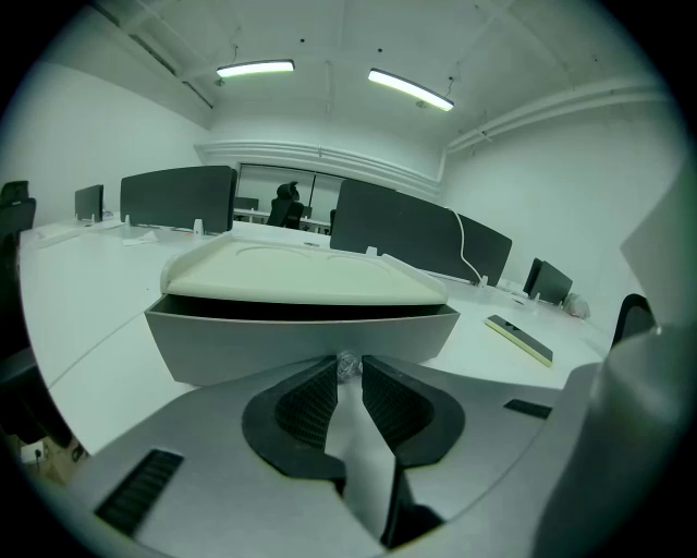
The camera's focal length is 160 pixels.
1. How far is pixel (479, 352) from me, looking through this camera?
18.9 cm
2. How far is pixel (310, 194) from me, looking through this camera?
350.4 cm
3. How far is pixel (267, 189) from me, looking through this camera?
333.9 cm
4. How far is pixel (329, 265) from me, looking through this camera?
15.8 cm
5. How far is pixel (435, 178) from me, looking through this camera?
290.4 cm
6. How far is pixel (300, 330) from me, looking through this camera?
9.9 cm
